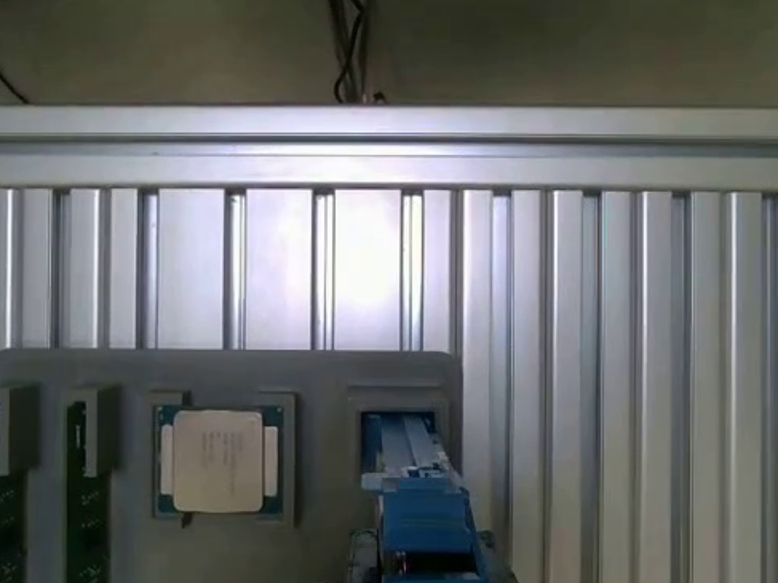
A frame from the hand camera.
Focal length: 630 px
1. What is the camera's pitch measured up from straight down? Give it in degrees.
3°
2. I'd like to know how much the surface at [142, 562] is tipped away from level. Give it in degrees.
1°
